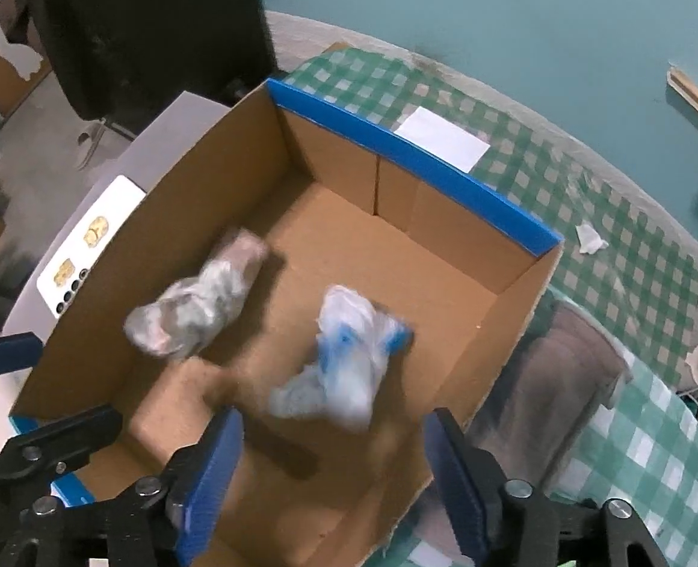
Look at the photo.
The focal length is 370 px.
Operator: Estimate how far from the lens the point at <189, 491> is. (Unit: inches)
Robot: 2.7
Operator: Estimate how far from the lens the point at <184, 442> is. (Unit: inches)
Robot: 10.2
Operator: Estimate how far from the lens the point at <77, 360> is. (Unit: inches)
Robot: 8.4
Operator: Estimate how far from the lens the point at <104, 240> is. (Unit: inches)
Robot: 12.6
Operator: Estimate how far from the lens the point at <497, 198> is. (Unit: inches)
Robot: 7.8
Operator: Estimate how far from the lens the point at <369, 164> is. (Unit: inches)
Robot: 10.1
